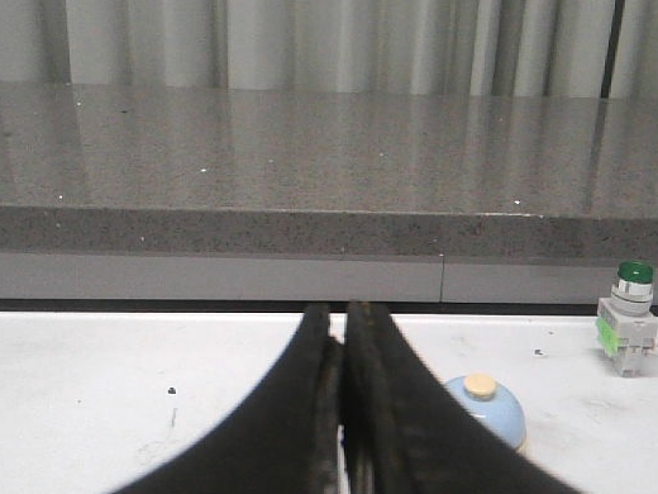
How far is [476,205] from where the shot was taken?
1.754 feet

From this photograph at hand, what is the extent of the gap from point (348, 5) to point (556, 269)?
679mm

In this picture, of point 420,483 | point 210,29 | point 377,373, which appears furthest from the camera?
point 210,29

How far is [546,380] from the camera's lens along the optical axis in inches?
18.33

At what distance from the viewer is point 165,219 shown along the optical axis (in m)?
0.519

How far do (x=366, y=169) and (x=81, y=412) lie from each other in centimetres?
34.5

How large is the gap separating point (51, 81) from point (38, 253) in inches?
28.02

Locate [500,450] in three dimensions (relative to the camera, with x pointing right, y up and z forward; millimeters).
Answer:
(19, -22, 70)

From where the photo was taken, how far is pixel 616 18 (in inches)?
41.94

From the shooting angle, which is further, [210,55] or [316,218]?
[210,55]

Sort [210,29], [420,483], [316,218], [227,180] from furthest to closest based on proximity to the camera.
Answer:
[210,29]
[227,180]
[316,218]
[420,483]

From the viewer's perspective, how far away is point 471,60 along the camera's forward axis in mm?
1090

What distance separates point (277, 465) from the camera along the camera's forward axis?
0.214 ft

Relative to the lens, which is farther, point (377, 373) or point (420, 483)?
point (377, 373)

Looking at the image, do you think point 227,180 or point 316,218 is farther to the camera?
point 227,180

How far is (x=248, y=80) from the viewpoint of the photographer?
1.086m

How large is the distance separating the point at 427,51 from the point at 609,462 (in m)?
0.831

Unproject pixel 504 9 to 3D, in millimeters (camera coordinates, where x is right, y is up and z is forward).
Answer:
(310, 419, 1068)

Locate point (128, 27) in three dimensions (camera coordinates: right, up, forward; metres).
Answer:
(-0.348, 0.382, 1.074)

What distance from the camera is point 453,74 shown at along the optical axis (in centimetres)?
111.6

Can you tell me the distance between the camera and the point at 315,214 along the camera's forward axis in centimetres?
51.5

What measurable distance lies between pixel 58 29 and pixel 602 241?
38.41 inches

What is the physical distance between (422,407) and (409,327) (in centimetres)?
45.9
